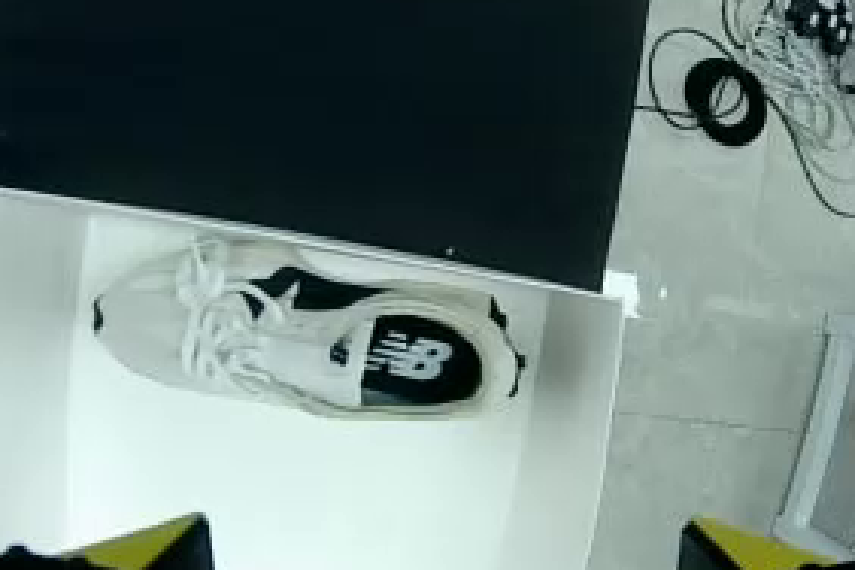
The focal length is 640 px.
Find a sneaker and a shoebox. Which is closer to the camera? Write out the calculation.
Sneaker: pixel (247, 319), depth ≈ 38.4 cm
Shoebox: pixel (401, 562), depth ≈ 48.2 cm
Comparison: 38.4 < 48.2
Closer to the camera: sneaker
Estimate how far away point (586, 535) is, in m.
0.346
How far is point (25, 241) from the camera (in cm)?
35.3
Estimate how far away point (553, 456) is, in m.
0.418
